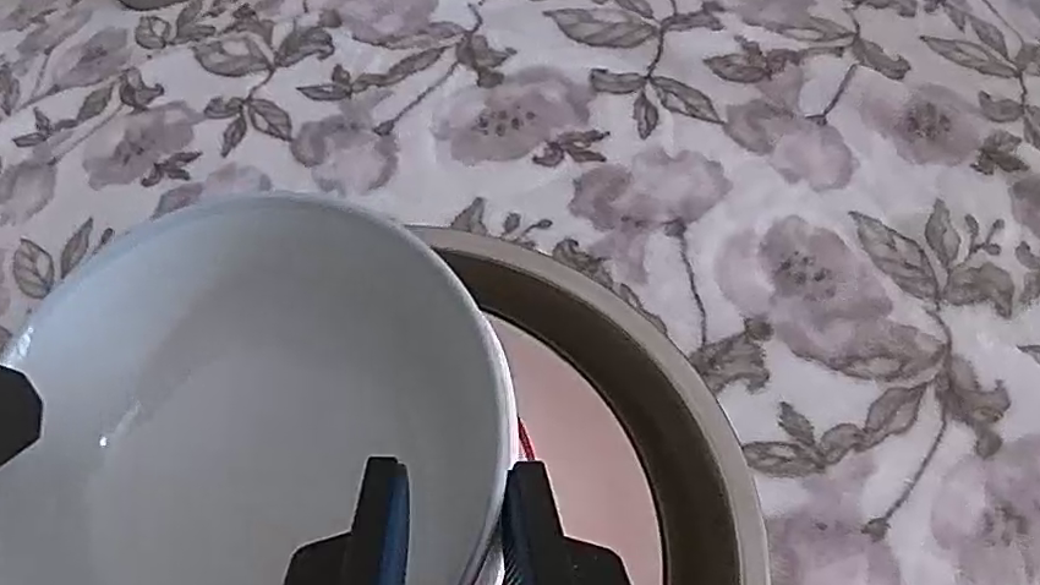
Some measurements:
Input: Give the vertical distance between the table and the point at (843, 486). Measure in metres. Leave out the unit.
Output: 0.000
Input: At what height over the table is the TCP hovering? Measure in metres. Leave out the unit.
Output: 0.139
